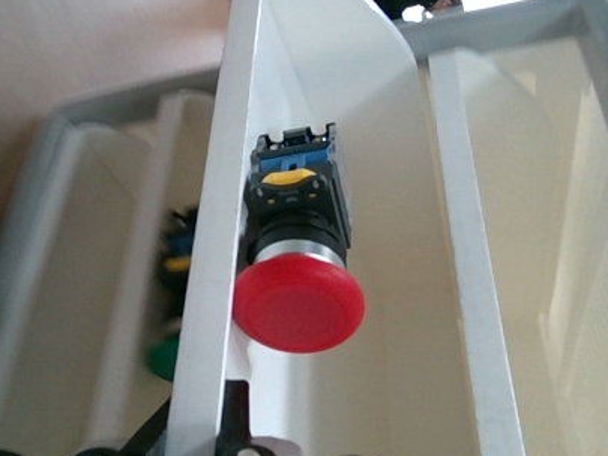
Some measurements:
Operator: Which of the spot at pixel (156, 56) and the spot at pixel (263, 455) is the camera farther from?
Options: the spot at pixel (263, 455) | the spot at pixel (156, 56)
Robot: the spot at pixel (156, 56)
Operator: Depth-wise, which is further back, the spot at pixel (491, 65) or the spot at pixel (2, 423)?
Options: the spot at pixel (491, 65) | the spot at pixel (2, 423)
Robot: the spot at pixel (491, 65)
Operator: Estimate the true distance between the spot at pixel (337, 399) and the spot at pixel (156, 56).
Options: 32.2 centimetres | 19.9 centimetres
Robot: 32.2 centimetres
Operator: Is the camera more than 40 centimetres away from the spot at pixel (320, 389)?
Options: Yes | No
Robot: No
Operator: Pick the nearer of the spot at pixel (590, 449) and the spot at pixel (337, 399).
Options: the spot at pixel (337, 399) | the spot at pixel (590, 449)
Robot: the spot at pixel (337, 399)
